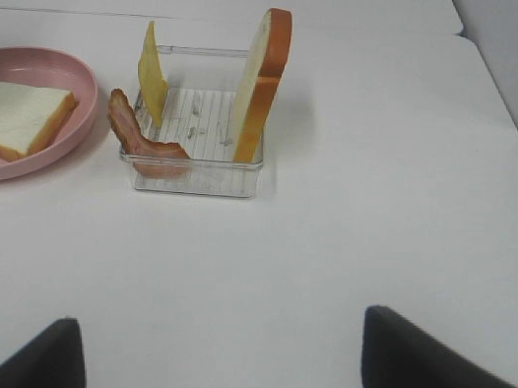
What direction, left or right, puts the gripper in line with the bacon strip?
Left

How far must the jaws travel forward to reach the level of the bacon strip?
~0.34m

